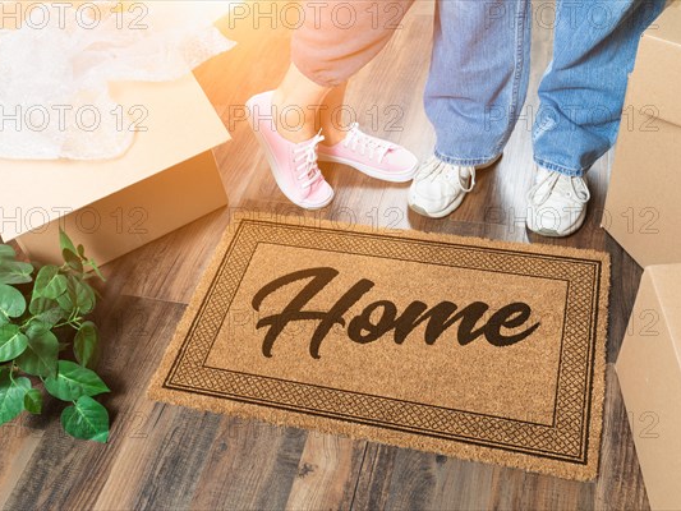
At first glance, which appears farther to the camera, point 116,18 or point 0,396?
point 116,18

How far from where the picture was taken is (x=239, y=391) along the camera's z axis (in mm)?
1091

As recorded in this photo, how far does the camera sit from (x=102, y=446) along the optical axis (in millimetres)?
1050

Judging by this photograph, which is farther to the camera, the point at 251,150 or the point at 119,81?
the point at 251,150

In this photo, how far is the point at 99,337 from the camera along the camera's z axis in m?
1.17

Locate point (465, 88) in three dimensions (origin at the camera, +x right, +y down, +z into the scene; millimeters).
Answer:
(212, -282, 1173)

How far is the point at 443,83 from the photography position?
1.19 m

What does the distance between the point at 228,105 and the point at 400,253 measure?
2.00ft

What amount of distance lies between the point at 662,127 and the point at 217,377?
778mm

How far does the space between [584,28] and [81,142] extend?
2.70 feet

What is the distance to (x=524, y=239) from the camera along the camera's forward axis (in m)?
1.26

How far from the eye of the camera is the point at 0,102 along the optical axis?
1.16 meters

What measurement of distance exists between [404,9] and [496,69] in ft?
0.61

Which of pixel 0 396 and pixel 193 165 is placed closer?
pixel 0 396

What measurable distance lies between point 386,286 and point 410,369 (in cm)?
17

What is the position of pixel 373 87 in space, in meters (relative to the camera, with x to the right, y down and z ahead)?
(0.08, -0.39, 1.61)

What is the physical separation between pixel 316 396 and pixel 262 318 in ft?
0.60

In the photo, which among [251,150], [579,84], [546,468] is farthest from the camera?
[251,150]

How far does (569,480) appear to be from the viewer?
955 mm

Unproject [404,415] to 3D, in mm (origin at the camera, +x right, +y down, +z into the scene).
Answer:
(96, 240, 1039)

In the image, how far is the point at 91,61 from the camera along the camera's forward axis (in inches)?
49.2

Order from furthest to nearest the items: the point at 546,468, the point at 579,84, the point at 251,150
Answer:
the point at 251,150, the point at 579,84, the point at 546,468

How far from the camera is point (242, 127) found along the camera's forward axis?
5.11 ft
